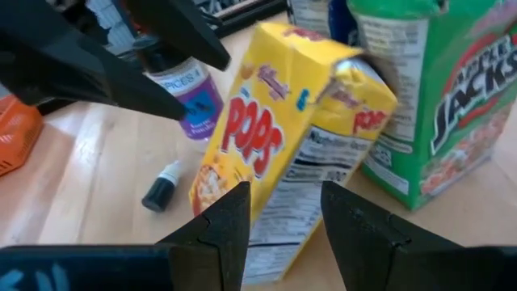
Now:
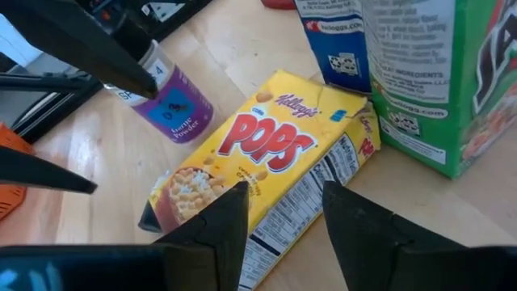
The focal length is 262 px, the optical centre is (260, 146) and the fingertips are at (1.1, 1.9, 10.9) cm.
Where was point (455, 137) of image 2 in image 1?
[416, 171]
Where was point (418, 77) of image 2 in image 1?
[393, 117]
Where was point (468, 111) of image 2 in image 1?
[426, 150]
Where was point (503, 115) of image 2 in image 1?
[454, 165]
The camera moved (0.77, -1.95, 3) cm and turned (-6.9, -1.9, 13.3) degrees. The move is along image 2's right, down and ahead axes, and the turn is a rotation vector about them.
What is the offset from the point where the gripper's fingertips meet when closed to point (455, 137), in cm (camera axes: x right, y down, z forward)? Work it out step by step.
Same point in image 1: (416, 171)
Lens distortion: small
Corrected for the turn = (416, 171) rotated by (6.9, 1.9, -13.3) degrees = (427, 101)
Parallax in y = 101 - 137 = -36 px
Pixels from centre = 101 - 146 = -45 px
Depth = (focal length * move down - pixels from centre * move ahead) / parallax = (262 * (-1.95) - (-45) * 3) / (-36) = (-510.9 - (-135)) / (-36) = -375.9 / (-36) = 10.4 cm
Right of the camera = (x - centre x) * depth / focal length = (455 - 260) * 10.4 / 262 = 7.7 cm
Down from the camera = (y - centre y) * depth / focal length = (137 - 146) * 10.4 / 262 = -0.4 cm
Offset = (right, down, depth) - fingertips = (7.7, -0.4, 10.4) - (1.1, 1.9, 10.9) = (6.6, -2.3, -0.5) cm
Between the fingers? no
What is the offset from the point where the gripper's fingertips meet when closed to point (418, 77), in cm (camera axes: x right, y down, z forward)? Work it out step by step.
Same point in image 1: (393, 117)
Lens distortion: small
Corrected for the turn = (393, 117) rotated by (6.9, 1.9, -13.3) degrees = (394, 51)
Parallax in y = 51 - 77 = -26 px
Pixels from centre = 51 - 146 = -95 px
Depth = (focal length * move down - pixels from centre * move ahead) / parallax = (262 * (-1.95) - (-95) * 3) / (-26) = (-510.9 - (-285)) / (-26) = -225.9 / (-26) = 8.7 cm
Right of the camera = (x - centre x) * depth / focal length = (418 - 260) * 8.7 / 262 = 5.2 cm
Down from the camera = (y - centre y) * depth / focal length = (77 - 146) * 8.7 / 262 = -2.3 cm
Offset = (right, down, depth) - fingertips = (5.2, -2.3, 8.7) - (1.1, 1.9, 10.9) = (4.1, -4.2, -2.2) cm
Between the fingers? no
